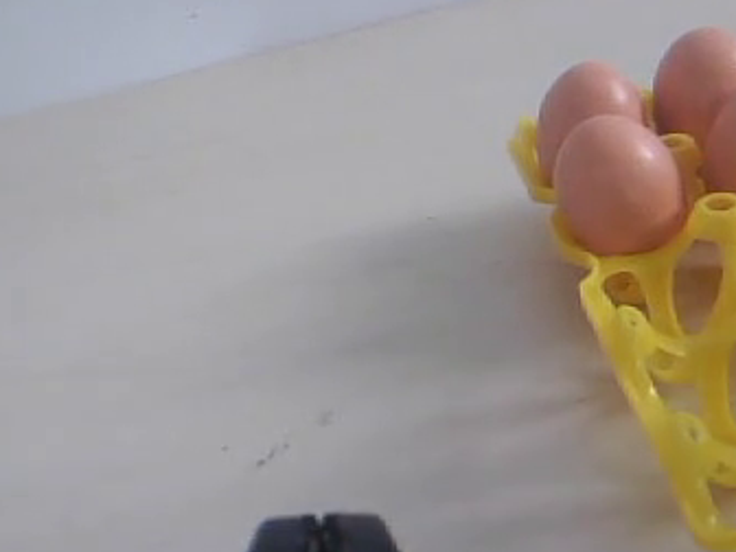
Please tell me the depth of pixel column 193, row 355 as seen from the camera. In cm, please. Around 42.3 centimetres.
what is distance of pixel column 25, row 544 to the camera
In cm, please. Roughly 35.4 centimetres from the viewpoint.
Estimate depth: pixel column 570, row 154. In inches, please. About 14.6 inches from the camera.
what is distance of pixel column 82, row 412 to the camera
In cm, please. The camera is 40.7 centimetres from pixel column 82, row 412.
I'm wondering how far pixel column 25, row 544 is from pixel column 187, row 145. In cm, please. Roughly 28.4 centimetres in a straight line.
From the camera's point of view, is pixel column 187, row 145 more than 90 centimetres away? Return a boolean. False
